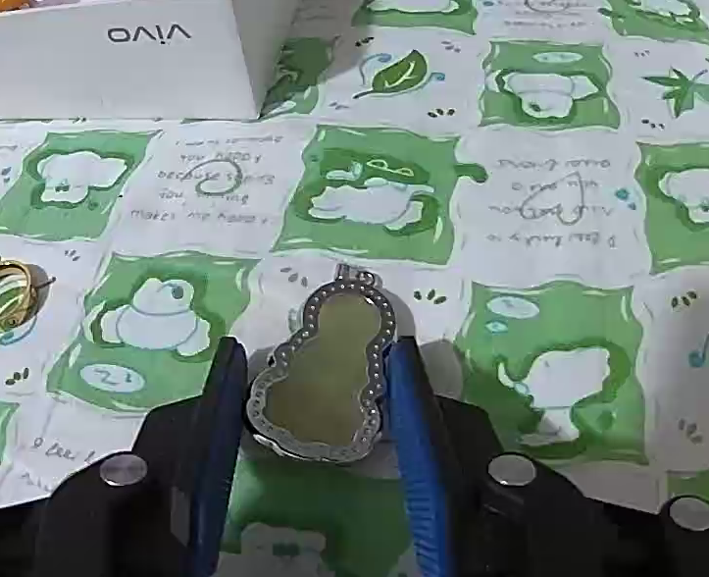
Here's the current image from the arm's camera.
Please report the distance between the lens and pixel <418, 466>.

approximately 8.7 cm

Roughly how far is the white box seen at <85, 48> from the gourd-shaped pendant seen at <323, 377> in the actual scene?

approximately 12.2 cm

Is the gourd-shaped pendant seen at <323, 377> further away from the camera than the white box seen at <85, 48>? (yes/no)

no

Tell me by how much pixel <25, 270> is farther from the camera than pixel <13, 476>.

approximately 3.2 cm

What depth would a depth sensor at the camera report for pixel <592, 158>?

approximately 15.8 cm

